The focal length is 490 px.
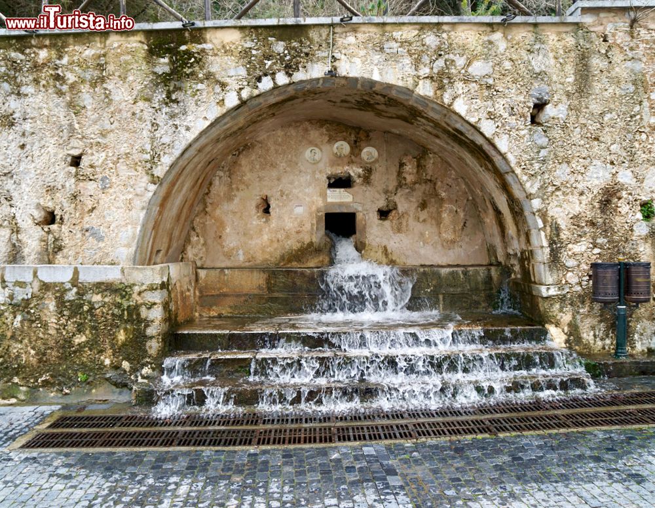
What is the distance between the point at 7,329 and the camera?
4.96 m

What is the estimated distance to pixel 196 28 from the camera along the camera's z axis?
16.8 feet

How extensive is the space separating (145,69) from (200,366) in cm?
315

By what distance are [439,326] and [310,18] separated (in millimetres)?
3611

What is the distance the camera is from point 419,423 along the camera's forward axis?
14.0ft

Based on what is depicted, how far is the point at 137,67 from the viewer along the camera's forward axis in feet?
16.8

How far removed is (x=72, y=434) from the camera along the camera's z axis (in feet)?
13.8

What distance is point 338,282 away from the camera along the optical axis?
6641 millimetres

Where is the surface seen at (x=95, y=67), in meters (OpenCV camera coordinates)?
(-2.44, -1.97, 5.13)

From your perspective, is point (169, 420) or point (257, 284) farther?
point (257, 284)

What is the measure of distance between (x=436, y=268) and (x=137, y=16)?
20.3ft

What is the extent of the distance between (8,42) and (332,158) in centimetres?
411

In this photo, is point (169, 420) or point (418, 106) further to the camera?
point (418, 106)

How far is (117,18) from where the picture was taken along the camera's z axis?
203 inches

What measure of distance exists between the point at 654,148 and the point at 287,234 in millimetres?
4667

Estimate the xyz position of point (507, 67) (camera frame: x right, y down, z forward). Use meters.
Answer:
(1.95, -2.02, 5.25)

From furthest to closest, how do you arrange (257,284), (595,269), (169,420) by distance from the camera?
(257,284) > (595,269) > (169,420)

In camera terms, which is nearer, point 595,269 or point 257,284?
point 595,269

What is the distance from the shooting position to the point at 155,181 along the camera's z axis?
513 cm

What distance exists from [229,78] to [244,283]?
2827mm

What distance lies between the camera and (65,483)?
3.37m

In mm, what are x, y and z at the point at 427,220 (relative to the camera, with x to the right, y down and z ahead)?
(1502, -502, 7312)

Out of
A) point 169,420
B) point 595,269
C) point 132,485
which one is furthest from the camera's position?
point 595,269
